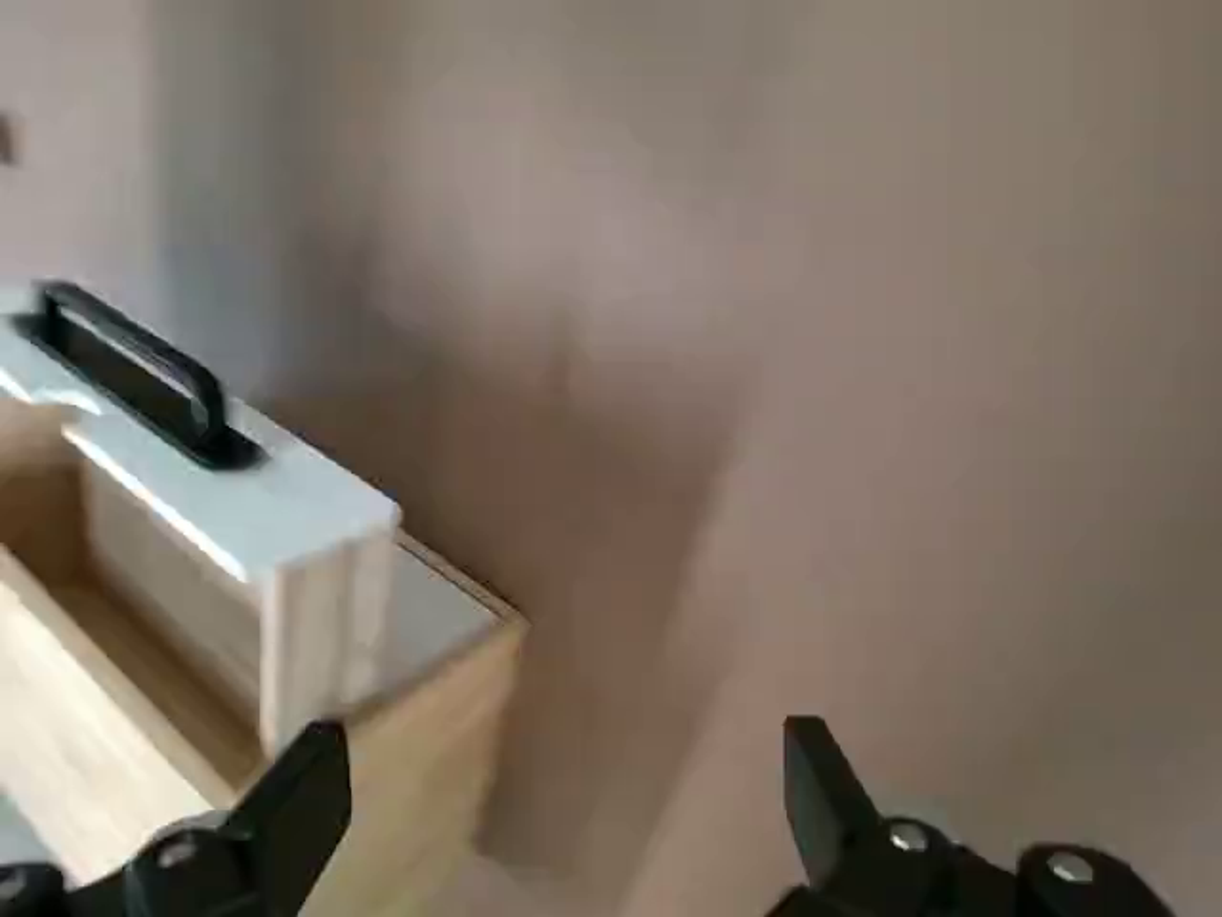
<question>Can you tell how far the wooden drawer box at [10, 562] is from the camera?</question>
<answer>Approximately 421 mm</answer>
